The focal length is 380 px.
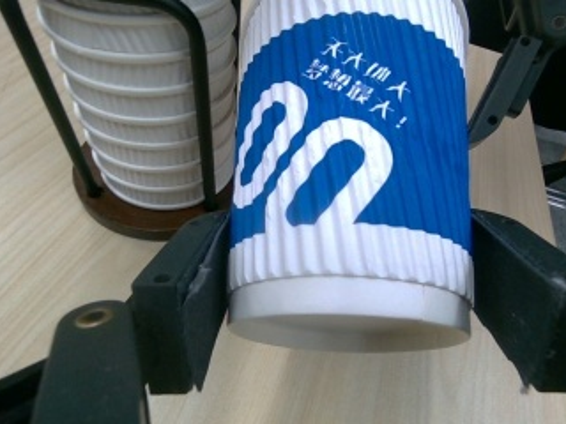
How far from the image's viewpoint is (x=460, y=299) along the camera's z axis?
69 millimetres

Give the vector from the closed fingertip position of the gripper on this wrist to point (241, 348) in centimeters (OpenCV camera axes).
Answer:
(-3.8, 5.9, 7.2)

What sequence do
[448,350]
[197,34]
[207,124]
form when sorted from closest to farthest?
[197,34] < [207,124] < [448,350]

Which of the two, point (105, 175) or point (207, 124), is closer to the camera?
point (207, 124)

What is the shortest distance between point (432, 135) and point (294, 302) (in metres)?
0.041

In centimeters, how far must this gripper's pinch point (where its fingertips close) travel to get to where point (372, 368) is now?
10.4

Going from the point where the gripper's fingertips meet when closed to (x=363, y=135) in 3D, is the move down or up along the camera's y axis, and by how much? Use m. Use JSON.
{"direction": "up", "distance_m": 0.021}

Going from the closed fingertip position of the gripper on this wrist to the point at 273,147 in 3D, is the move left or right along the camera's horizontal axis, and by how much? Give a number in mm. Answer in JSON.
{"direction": "left", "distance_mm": 21}

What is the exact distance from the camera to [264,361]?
0.181 meters

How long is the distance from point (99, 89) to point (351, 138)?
5.00 inches

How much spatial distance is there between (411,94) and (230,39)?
0.409 ft

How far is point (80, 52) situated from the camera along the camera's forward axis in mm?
146

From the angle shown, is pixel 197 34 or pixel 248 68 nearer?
pixel 248 68

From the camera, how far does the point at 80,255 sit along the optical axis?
20.6cm

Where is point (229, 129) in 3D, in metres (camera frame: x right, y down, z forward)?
(-0.029, -0.044, 0.209)

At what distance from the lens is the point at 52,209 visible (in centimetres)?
22.2

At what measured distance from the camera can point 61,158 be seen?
9.73 inches

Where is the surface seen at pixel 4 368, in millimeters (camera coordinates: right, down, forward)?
(-116, 66, 168)

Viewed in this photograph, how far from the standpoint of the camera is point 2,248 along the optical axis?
20.4cm

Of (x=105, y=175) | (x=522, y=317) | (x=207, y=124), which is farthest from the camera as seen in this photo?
(x=105, y=175)

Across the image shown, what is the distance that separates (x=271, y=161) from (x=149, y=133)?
0.118 meters

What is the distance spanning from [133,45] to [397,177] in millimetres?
119

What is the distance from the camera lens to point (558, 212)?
125.8 centimetres

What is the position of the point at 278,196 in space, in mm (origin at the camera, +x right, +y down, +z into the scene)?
(-1, -3, 73)

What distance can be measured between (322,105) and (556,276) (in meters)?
0.050

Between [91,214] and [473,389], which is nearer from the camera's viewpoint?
[473,389]

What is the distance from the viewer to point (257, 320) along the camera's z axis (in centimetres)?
7.4
